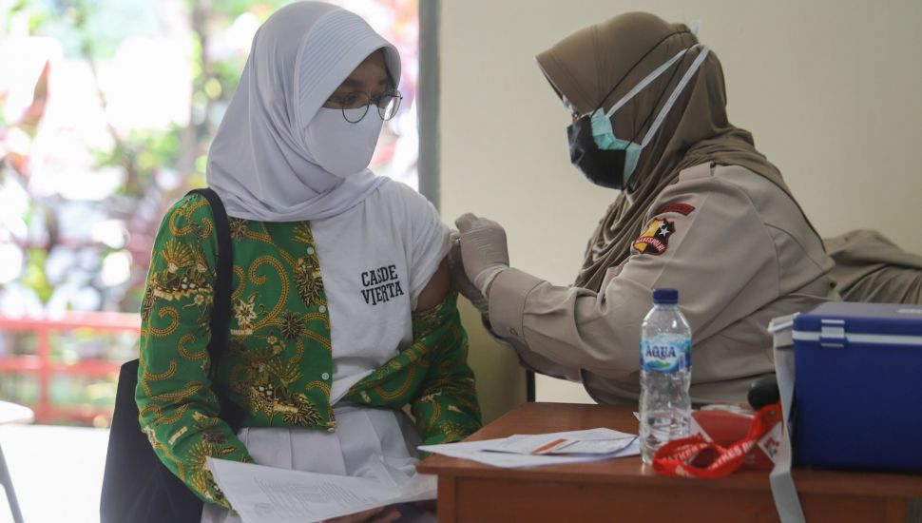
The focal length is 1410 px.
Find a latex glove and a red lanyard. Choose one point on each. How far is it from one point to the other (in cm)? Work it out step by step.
Latex glove: at (482, 249), depth ≈ 210.8 cm
Red lanyard: at (711, 452), depth ≈ 159.5 cm
Gap across the image ≈ 34.3 cm
Depth gap = 210.8 - 159.5 = 51.3 cm
Distance = √(gap across the image² + depth gap²) = √(34.3² + 51.3²) = 61.7 cm
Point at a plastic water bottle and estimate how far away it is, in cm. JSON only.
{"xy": [664, 373], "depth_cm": 162.7}
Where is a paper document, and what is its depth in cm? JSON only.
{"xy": [545, 448], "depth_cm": 167.7}
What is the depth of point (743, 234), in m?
1.93
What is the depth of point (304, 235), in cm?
201.1
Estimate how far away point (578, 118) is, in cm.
220.8
